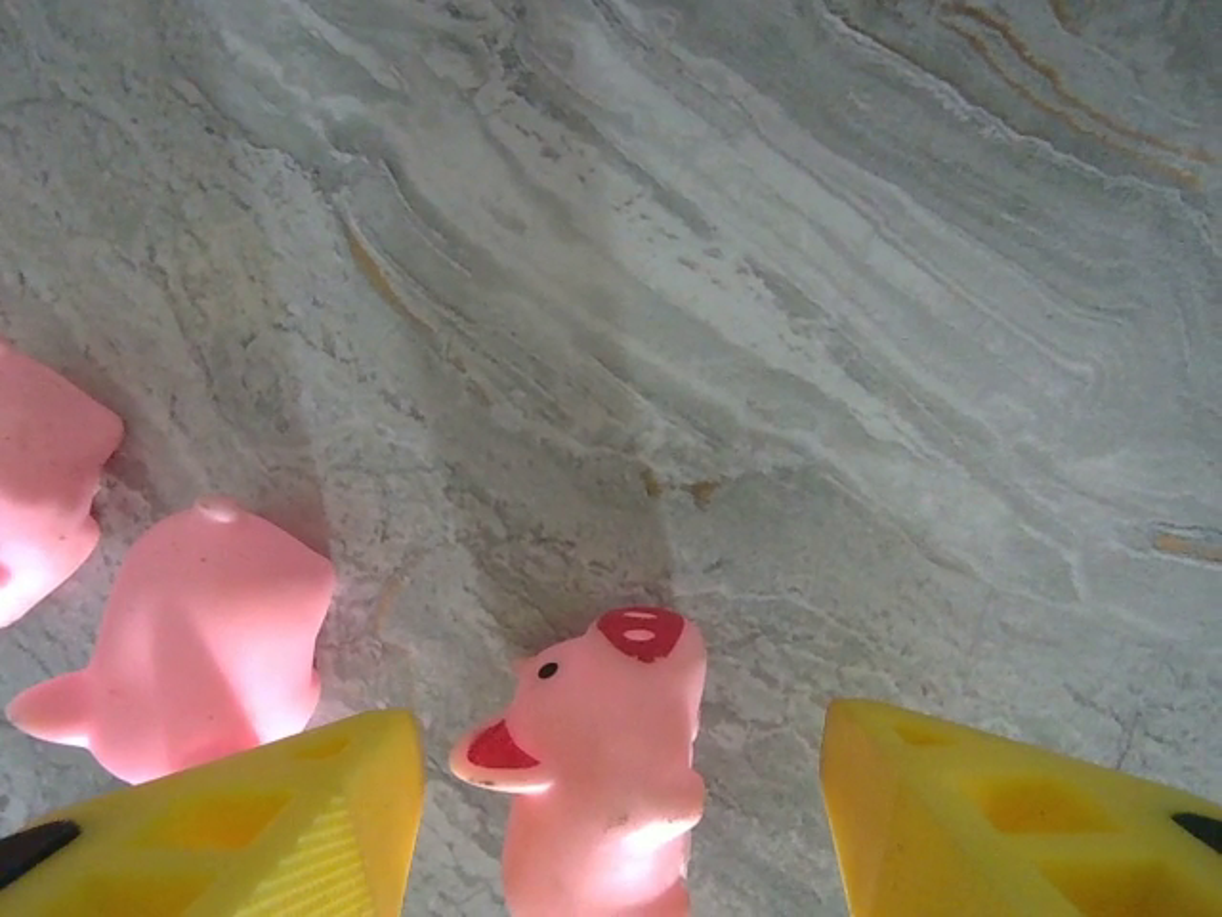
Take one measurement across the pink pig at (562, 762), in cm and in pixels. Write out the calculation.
True span ≈ 3.3 cm
Edges: (449, 762), (694, 762)
Span in the image = 694 - 449 = 245 px
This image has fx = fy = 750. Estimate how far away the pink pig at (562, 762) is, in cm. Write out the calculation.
Distance from the camera = focal length * true span / span in the image = 750 * 3.3 / 245 = 10.1 cm
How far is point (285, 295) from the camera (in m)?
0.124
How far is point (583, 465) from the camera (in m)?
0.118
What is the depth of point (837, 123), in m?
0.111
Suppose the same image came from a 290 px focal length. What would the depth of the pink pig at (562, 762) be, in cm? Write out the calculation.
Distance from the camera = focal length * true span / span in the image = 290 * 3.3 / 245 = 3.9 cm
